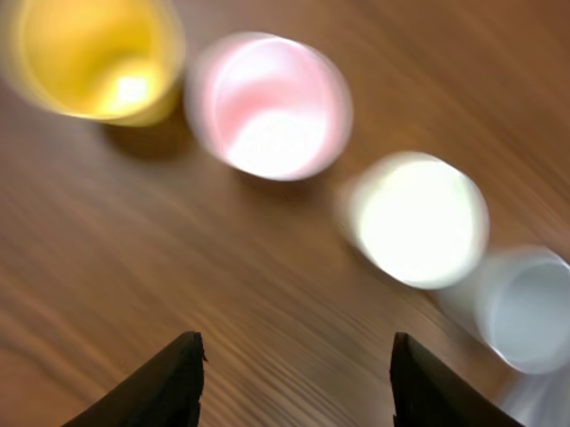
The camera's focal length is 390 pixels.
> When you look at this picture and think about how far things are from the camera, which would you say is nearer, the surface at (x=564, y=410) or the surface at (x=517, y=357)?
The surface at (x=517, y=357)
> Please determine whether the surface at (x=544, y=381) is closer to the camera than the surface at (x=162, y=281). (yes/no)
No
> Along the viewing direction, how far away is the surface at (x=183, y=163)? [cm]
28.7 centimetres
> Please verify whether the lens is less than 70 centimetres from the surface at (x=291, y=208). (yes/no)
Yes
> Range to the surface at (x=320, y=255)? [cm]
30.5 centimetres
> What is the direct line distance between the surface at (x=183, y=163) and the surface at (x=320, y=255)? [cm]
12.6 centimetres
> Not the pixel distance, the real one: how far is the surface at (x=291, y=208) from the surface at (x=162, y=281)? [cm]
11.1 centimetres
